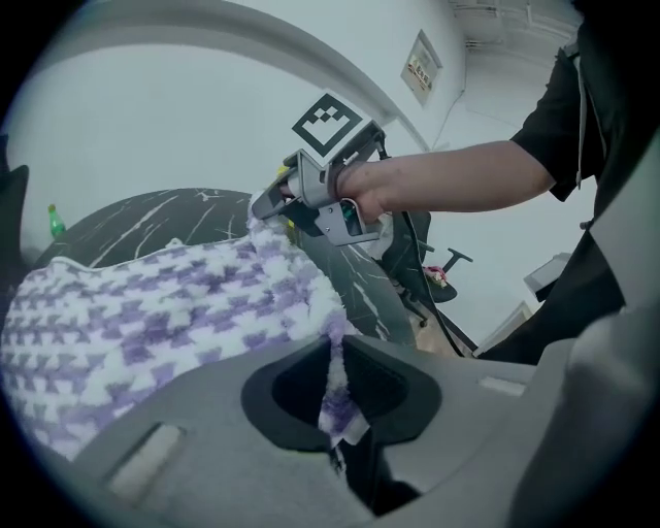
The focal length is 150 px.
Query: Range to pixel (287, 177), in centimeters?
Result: About 16.4 cm.
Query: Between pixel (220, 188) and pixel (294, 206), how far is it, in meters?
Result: About 0.781 m.
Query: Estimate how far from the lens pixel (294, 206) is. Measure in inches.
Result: About 7.4 in.
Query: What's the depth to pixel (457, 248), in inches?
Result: About 50.9 in.
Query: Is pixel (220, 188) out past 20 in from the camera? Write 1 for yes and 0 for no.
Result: 1
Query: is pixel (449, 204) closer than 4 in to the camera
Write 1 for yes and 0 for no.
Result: 0
